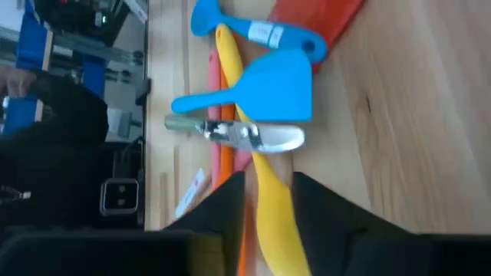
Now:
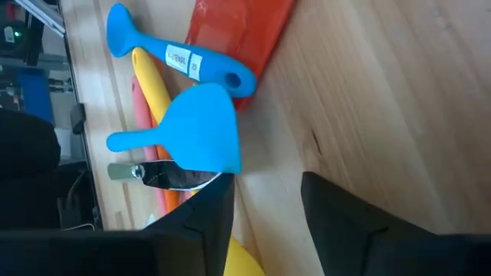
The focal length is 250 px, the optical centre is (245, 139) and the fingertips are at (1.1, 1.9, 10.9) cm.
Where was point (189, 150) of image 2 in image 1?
[261, 104]
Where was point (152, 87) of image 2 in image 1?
[230, 56]
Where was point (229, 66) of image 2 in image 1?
[307, 35]
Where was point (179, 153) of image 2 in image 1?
[250, 107]
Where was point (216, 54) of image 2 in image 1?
[295, 27]
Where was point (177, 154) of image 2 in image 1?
[248, 107]
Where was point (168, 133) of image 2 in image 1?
[242, 92]
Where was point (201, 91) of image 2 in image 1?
[281, 54]
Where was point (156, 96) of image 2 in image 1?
[232, 64]
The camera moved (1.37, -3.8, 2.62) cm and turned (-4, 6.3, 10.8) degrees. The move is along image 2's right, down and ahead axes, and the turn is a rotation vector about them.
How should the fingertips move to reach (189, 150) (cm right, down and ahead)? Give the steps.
Same point in image 1: (261, 104)
Lens distortion: small
With the camera's turn undone = (261, 104) rotated by (4, -6.3, -10.8) degrees = (225, 86)
Shift in y = 86 − 150 = -64 px
Pixels from centre = 86 − 139 = -53 px
Depth = (focal length × move down − pixels from centre × move ahead) ÷ shift = (250 × (-3.8) − (-53) × 2.62) ÷ (-64) = (-950 − (-138.86)) ÷ (-64) = -811.14 ÷ (-64) = 12.7 cm
Right of the camera = (x − centre x) × depth ÷ focal length = (189 − 245) × 12.7 ÷ 250 = -2.8 cm
Down from the camera = (y − centre y) × depth ÷ focal length = (150 − 139) × 12.7 ÷ 250 = 0.6 cm
Offset = (right, down, depth) − fingertips = (-2.8, 0.6, 12.7) − (1.1, 1.9, 10.9) = (-3.9, -1.3, 1.8) cm
Would closing now pinch that exact spot? no
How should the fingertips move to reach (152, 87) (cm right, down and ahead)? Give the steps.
Same point in image 1: (230, 56)
Lens distortion: small
With the camera's turn undone = (230, 56) rotated by (4, -6.3, -10.8) degrees = (184, 42)
Shift in y = 42 − 87 = -45 px
Pixels from centre = 42 − 139 = -97 px
Depth = (focal length × move down − pixels from centre × move ahead) ÷ shift = (250 × (-3.8) − (-97) × 2.62) ÷ (-45) = (-950 − (-254.14)) ÷ (-45) = -695.86 ÷ (-45) = 15.5 cm
Right of the camera = (x − centre x) × depth ÷ focal length = (152 − 245) × 15.5 ÷ 250 = -5.8 cm
Down from the camera = (y − centre y) × depth ÷ focal length = (87 − 139) × 15.5 ÷ 250 = -3.2 cm
Offset = (right, down, depth) − fingertips = (-5.8, -3.2, 15.5) − (1.1, 1.9, 10.9) = (-6.9, -5.1, 4.6) cm
Would closing now pinch that exact spot? no
